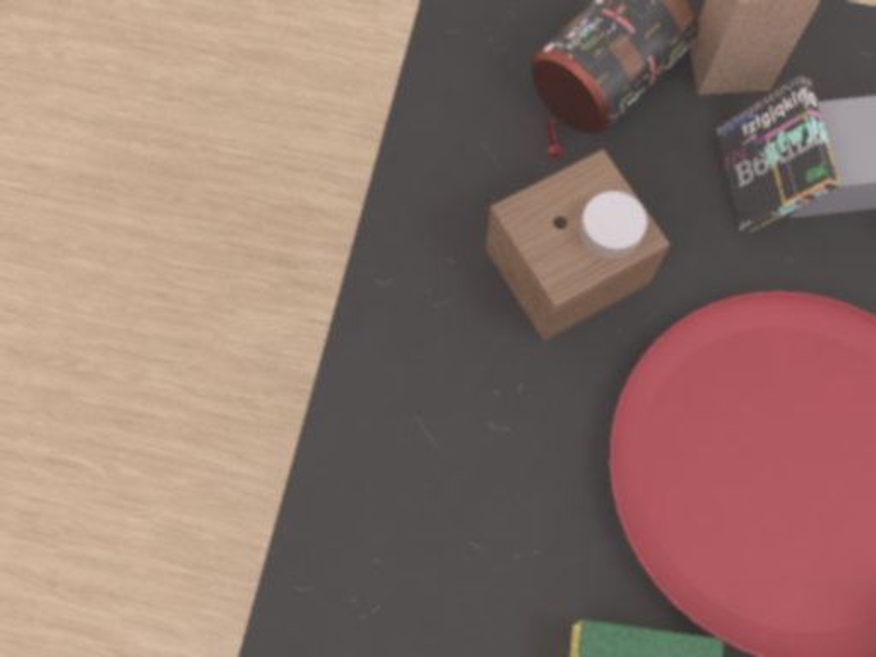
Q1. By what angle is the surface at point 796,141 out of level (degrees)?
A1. 56 degrees

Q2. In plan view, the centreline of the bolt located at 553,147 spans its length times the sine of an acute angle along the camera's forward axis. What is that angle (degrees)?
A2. 86 degrees

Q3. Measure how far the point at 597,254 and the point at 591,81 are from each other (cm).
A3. 13.1 centimeters

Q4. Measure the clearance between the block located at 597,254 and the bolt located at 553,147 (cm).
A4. 3.6 centimeters

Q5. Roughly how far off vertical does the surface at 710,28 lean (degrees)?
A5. 0 degrees

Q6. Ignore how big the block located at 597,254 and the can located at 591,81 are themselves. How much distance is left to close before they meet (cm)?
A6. 3.8 centimeters

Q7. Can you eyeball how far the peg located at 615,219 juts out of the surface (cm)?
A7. 1.6 centimeters

